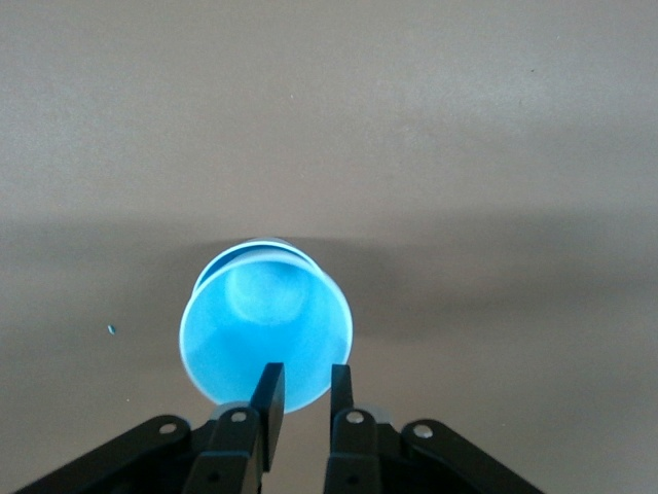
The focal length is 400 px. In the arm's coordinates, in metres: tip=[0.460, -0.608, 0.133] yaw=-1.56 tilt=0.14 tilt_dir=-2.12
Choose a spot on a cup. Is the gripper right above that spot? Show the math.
Cup: at (266, 323)
Where the gripper would land: (298, 320)
Gap right in the picture ≈ -0.021 m
Gap up in the picture ≈ -0.005 m
Picture right, in the arm's axes = (cos(yaw), sin(yaw)) = (cos(-1.56), sin(-1.56)) = (0.011, -1.000)
Picture up, in the arm's axes = (-sin(yaw), cos(yaw)) = (1.000, 0.011)
Move = gap right · picture right + gap up · picture up = -0.021 · (0.011, -1.000) + (-0.005) · (1.000, 0.011) = (-0.005, 0.021) m
Goal = tip + move = (0.460, -0.608) + (-0.005, 0.021) = (0.455, -0.587) m
Distance to move = √((-0.005)² + 0.021²) = 0.022 m
Lined up (within 0.02 m)? 0.022 ≥ 0.02, so no
